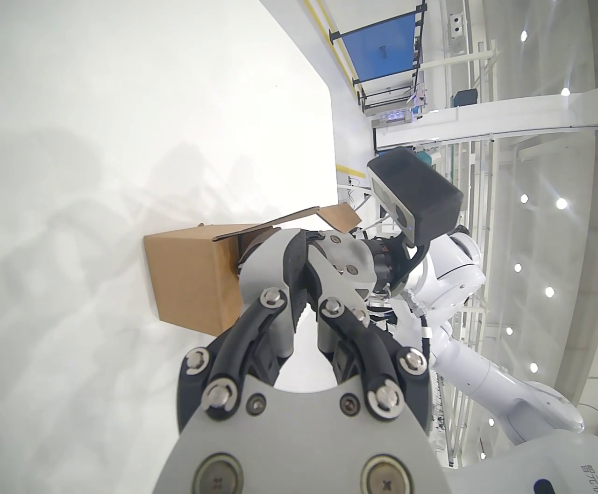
<question>Give an estimate of the distance between the surface at (219,345) and the surface at (202,237).</question>
<answer>about 4.5 inches</answer>
<question>what depth is the surface at (257,363) at</question>
<answer>about 2.9 inches</answer>
<question>What's the distance to the surface at (156,371) from the camera position?</question>
<answer>about 7.9 inches</answer>
<question>Give the 3D distance separating the surface at (152,197) and the surface at (156,371).</question>
<answer>about 6.3 inches</answer>
<question>Is the surface at (472,445) more remote from the camera than the surface at (152,197)?</question>
<answer>yes</answer>
<question>How far is the surface at (257,363) from the surface at (257,332)?</question>
<answer>about 0.4 inches</answer>
<question>What's the range from the camera to the surface at (219,345)?</question>
<answer>about 3.1 inches</answer>
<question>Could you estimate how far the surface at (202,237) is from the camera?</question>
<answer>about 6.8 inches</answer>
